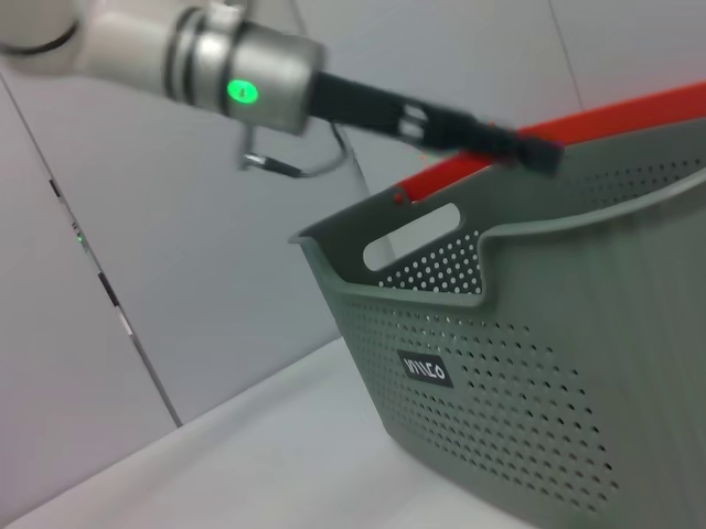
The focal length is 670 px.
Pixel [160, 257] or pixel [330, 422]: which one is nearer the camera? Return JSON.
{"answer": "pixel [330, 422]"}
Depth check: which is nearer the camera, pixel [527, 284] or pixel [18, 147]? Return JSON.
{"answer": "pixel [527, 284]"}
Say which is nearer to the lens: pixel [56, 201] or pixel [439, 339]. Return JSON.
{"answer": "pixel [439, 339]"}
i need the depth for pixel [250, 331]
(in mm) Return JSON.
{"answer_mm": 870}
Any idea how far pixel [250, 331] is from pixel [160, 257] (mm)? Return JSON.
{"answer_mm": 148}
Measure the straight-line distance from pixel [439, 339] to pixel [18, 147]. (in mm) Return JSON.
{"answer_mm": 593}
